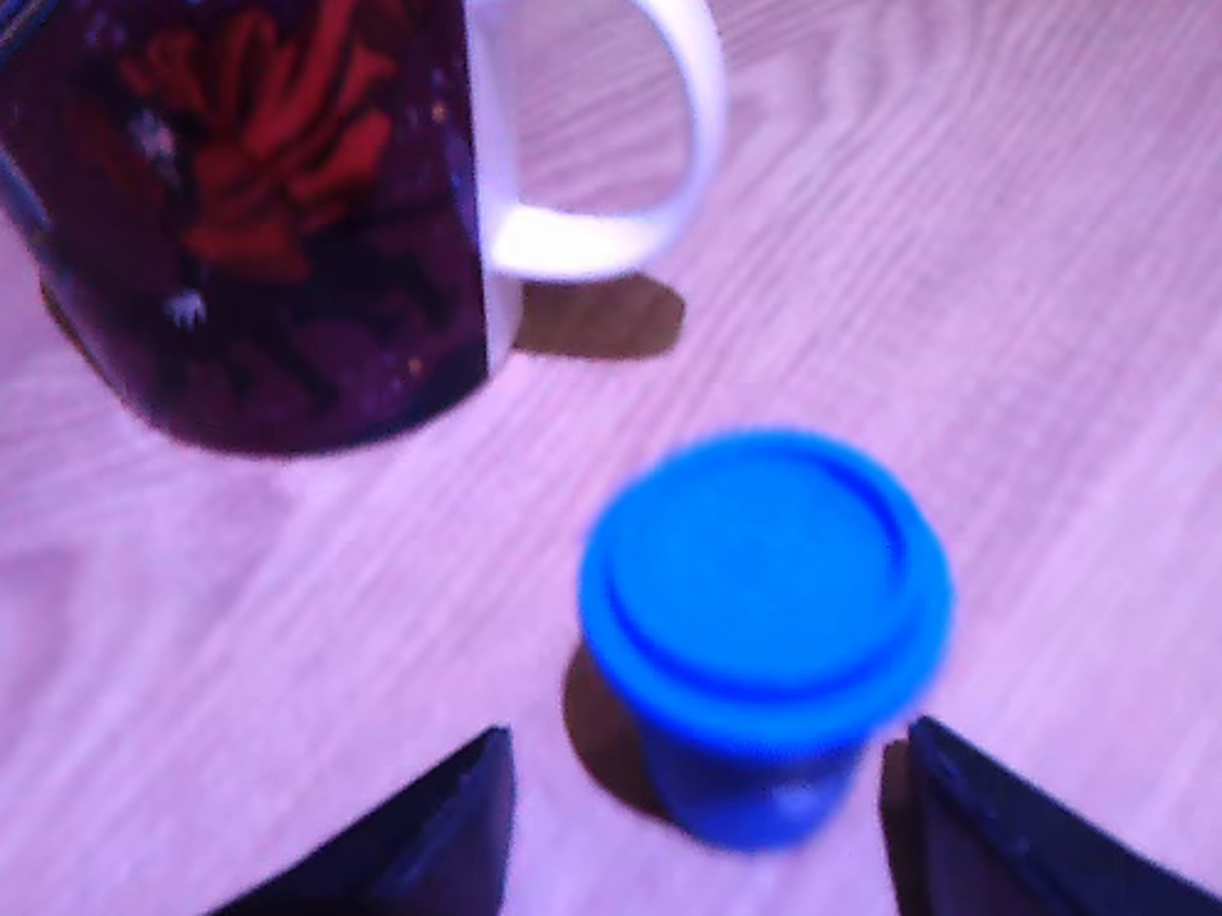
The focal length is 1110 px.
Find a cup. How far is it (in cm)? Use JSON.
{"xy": [766, 576], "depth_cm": 10.6}
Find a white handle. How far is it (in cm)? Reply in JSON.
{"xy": [541, 243], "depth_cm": 16.9}
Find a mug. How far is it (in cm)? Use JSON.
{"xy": [235, 117], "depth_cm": 12.7}
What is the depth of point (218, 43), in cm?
12.0
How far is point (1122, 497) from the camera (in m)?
0.166
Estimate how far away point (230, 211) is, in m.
0.136
